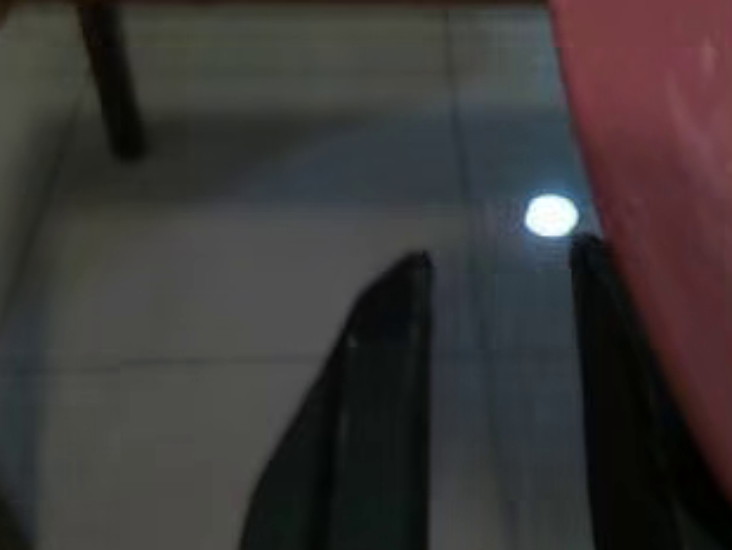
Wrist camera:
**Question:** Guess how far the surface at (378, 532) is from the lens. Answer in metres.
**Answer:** About 0.068 metres.

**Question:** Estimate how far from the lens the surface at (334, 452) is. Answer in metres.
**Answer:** About 0.076 metres.

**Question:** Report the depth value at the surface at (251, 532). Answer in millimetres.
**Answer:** About 75 millimetres.

